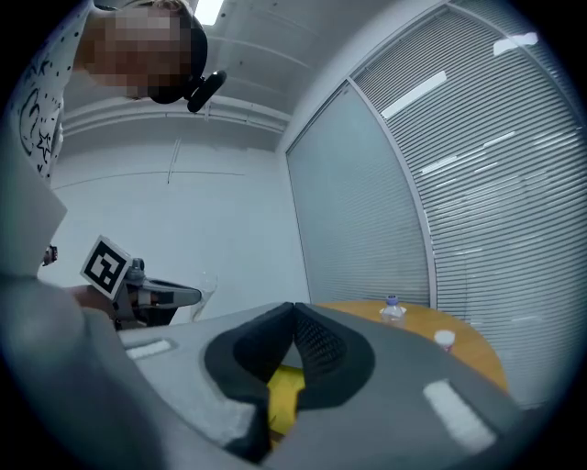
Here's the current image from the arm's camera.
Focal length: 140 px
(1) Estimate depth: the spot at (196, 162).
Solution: Approx. 53.5 inches
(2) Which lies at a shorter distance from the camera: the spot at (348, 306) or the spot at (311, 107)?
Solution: The spot at (348, 306)
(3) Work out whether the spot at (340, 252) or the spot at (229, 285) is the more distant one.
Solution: The spot at (229, 285)
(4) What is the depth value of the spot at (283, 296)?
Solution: Approx. 57.0 inches
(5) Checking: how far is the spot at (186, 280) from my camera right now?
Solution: Approx. 41.9 inches
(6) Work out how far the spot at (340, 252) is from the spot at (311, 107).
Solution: Approx. 59.4 inches
